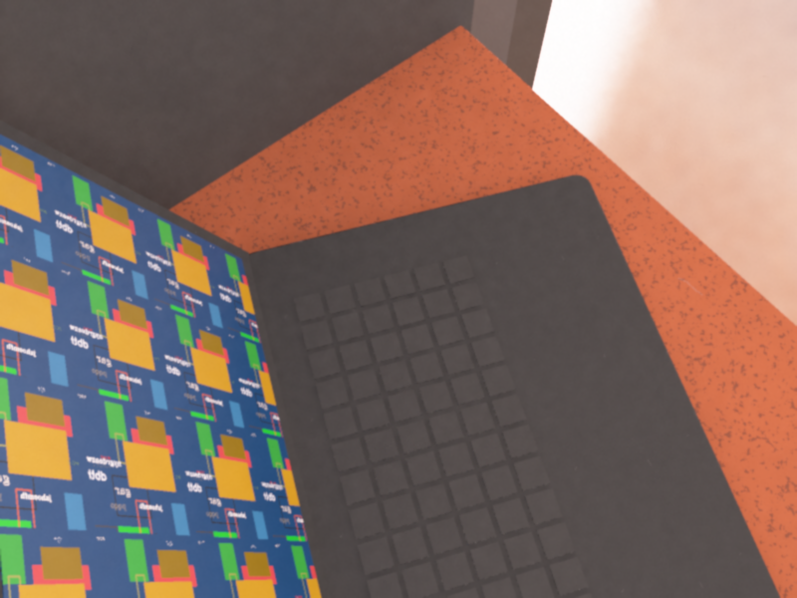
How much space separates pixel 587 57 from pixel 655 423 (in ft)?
1.274

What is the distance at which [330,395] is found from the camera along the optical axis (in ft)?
1.605

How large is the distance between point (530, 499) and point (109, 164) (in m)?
0.305

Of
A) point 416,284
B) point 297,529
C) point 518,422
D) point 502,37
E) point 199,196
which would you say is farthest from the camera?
point 502,37

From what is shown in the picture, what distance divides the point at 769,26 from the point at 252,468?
1.469 feet

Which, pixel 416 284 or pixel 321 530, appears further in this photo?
pixel 416 284

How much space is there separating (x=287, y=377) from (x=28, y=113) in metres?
0.197

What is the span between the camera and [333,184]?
1.863 feet

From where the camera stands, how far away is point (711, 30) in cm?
61.7

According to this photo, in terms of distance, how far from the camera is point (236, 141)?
55.2 cm

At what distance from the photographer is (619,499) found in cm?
46.5

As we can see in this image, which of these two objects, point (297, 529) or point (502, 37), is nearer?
point (297, 529)

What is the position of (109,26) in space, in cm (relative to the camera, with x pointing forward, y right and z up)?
(41.7, -14.3, 13.4)

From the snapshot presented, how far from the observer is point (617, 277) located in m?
0.526

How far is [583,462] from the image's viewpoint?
18.67 inches

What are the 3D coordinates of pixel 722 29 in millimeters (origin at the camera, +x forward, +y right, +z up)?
(608, 233, 194)

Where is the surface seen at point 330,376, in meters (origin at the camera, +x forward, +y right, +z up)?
(0.495, -0.040, -0.045)

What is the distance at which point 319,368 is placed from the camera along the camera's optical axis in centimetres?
49.7

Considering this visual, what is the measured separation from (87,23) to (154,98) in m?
0.071

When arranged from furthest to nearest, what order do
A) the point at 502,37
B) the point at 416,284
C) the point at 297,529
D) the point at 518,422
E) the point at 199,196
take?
the point at 502,37 → the point at 199,196 → the point at 416,284 → the point at 518,422 → the point at 297,529

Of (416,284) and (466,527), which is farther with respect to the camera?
(416,284)

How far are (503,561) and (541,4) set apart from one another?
979 millimetres

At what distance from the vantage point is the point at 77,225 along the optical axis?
0.390 meters
